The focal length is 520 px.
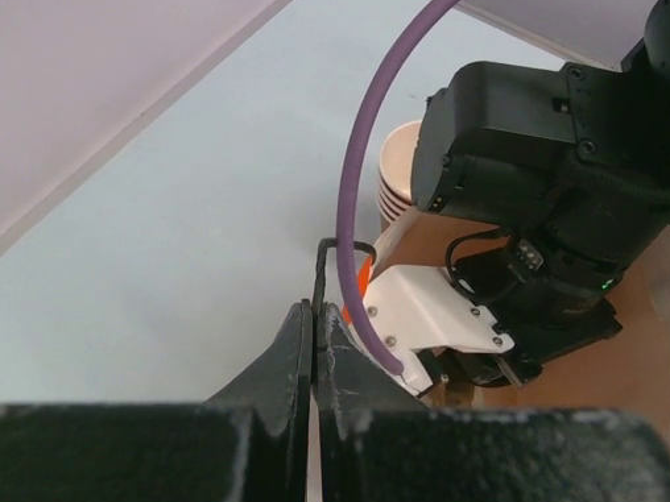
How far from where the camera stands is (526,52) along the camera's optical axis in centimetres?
68.7

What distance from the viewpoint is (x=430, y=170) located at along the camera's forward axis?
8.95 inches

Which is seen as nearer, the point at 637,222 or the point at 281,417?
the point at 281,417

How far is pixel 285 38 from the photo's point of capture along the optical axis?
69.8 centimetres

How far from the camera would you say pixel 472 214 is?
9.14 inches

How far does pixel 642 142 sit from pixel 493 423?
0.684ft

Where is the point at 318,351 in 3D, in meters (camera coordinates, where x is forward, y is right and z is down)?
(0.104, -0.003, 0.020)

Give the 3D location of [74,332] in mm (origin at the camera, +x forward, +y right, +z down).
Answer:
(514, -265, 83)

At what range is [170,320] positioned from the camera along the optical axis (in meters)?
0.519

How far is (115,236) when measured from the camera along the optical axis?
0.563 metres

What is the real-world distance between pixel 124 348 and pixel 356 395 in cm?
48.2

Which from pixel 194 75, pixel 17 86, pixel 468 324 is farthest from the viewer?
pixel 194 75

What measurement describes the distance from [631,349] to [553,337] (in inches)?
2.45

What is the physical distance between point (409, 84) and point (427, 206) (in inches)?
18.66

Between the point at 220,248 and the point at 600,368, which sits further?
the point at 220,248

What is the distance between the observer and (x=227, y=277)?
541 mm

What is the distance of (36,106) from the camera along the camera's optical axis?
20.66 inches

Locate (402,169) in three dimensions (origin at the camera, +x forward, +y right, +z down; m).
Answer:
(0.489, 0.064, -0.077)

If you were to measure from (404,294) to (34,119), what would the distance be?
46.8 cm

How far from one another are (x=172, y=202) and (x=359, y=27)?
357mm

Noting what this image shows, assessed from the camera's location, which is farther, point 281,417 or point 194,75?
point 194,75

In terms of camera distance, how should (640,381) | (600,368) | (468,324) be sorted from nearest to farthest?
(468,324) < (640,381) < (600,368)

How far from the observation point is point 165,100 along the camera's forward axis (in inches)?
25.89
